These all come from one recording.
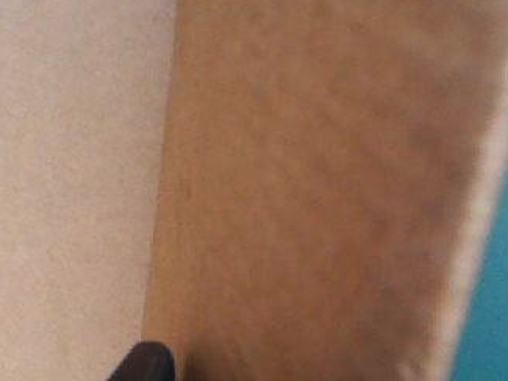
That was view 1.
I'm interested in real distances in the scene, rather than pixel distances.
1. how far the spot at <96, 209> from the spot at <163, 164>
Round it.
3 cm.
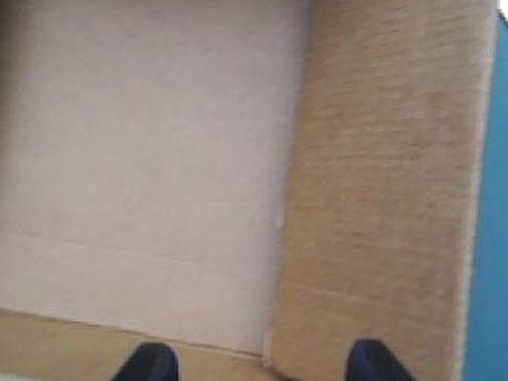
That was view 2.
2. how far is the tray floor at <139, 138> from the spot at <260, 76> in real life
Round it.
7 cm.
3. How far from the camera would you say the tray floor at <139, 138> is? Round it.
37 cm.
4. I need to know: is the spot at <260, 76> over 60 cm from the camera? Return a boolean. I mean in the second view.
False
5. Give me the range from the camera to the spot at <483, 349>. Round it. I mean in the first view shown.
17 cm.
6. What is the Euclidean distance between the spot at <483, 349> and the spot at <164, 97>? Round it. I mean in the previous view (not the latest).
9 cm.
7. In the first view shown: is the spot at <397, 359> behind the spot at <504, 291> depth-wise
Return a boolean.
False
